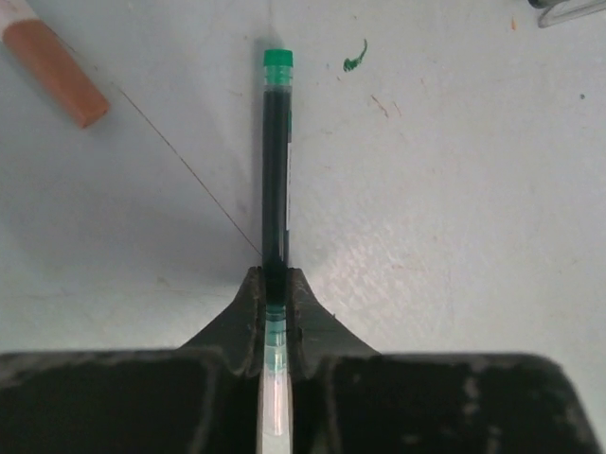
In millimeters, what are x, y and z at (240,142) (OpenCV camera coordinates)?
(-21, -28, 136)

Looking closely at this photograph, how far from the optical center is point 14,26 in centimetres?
10.7

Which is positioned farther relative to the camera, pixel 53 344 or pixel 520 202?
pixel 520 202

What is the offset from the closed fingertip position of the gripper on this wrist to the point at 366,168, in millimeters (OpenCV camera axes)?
(31, -39, 1)

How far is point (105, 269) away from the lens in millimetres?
135

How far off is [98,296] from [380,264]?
104 millimetres

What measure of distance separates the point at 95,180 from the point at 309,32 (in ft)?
0.28

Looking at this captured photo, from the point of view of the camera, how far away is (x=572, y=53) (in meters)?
0.16

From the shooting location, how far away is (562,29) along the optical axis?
155mm

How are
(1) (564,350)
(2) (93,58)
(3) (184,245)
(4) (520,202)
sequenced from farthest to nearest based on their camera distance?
1. (1) (564,350)
2. (4) (520,202)
3. (3) (184,245)
4. (2) (93,58)

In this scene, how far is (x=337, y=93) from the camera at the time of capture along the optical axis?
14.0cm

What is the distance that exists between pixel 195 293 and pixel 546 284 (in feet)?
0.50

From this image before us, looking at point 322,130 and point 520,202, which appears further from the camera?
point 520,202

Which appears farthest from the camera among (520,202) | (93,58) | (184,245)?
(520,202)

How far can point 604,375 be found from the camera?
0.21 metres

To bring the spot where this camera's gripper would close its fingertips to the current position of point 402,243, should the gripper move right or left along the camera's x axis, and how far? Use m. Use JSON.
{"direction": "right", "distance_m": 0.047}

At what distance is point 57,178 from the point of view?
0.410 ft

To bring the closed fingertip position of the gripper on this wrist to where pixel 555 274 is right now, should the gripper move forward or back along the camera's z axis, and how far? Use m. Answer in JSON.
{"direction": "forward", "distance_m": 0.035}

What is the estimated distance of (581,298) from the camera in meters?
0.19

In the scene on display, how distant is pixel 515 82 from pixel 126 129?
14.1 cm

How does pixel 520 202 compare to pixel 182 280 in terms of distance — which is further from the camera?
pixel 520 202

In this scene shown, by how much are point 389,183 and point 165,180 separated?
0.264 feet

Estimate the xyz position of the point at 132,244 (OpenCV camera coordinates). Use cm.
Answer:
(-5.8, 0.6, 13.6)

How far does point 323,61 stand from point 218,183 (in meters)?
0.05

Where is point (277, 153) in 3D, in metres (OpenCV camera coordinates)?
(-0.008, -0.024, 0.134)

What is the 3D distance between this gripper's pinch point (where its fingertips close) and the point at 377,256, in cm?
3.9

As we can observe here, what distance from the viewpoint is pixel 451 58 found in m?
0.15
